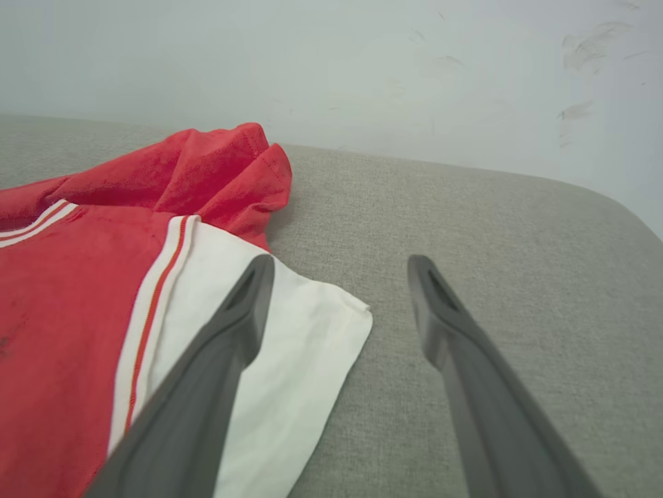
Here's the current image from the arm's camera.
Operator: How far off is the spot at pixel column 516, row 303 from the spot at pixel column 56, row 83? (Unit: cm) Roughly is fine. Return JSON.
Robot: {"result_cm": 74}
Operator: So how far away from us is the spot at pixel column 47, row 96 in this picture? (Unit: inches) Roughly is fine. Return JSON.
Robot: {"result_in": 22}
